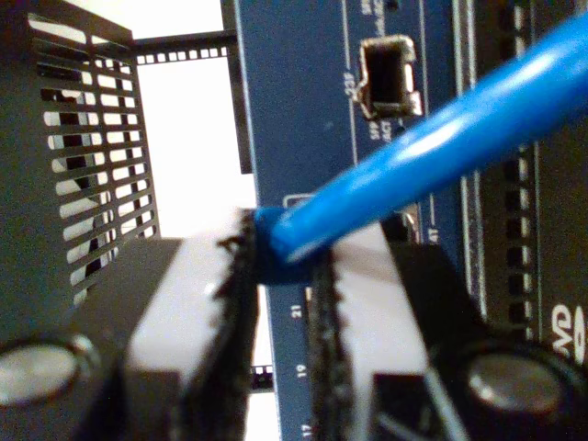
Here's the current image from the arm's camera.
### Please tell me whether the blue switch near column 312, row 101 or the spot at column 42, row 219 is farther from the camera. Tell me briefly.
The spot at column 42, row 219 sits farther back.

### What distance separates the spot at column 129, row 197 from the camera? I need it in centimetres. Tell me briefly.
Its depth is about 46.1 centimeters.

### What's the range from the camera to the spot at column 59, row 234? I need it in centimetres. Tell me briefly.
I'd say 33.5 centimeters.

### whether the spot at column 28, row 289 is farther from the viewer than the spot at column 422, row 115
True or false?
True

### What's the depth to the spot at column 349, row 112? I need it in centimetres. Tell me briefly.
It's roughly 11.7 centimeters from the lens.

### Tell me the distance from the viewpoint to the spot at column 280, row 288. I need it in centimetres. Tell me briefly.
Depth: 12.4 centimeters.

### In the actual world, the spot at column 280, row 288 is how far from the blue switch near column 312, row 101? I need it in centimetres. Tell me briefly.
Close to 4.1 centimeters.

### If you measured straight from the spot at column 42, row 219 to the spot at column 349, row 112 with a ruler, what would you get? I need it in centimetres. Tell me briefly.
approx 25.7 centimeters

